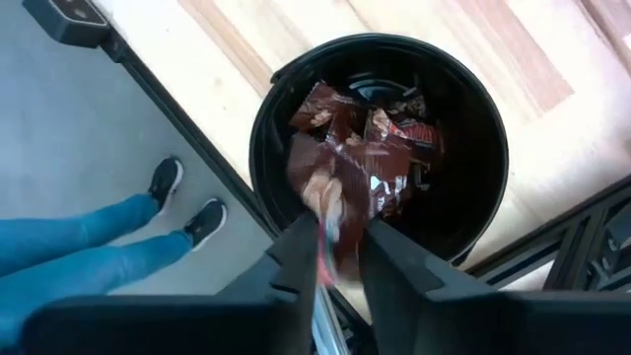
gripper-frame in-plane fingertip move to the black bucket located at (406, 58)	4.5 centimetres right; 5.4 centimetres up
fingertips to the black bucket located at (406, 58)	13.0 centimetres
